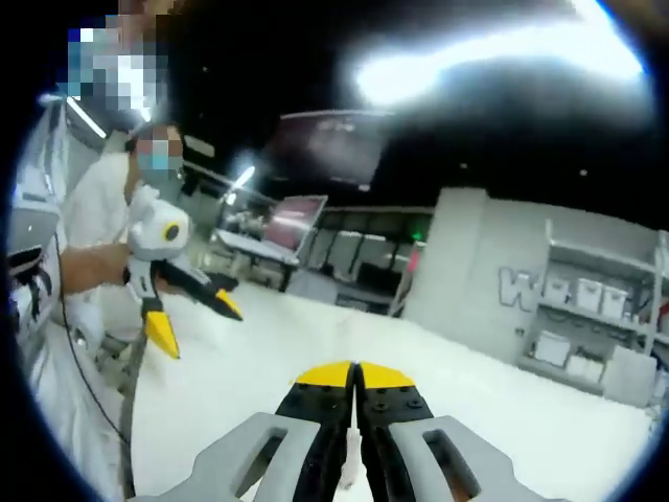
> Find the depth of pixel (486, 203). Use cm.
The depth is 274 cm.
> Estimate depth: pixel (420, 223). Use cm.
About 374 cm.
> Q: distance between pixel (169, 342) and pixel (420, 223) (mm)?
About 3940 mm, straight-line.
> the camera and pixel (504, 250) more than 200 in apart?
No.
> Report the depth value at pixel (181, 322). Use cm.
It's about 25 cm away.
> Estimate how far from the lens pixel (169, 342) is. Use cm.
The camera is 14 cm from pixel (169, 342).
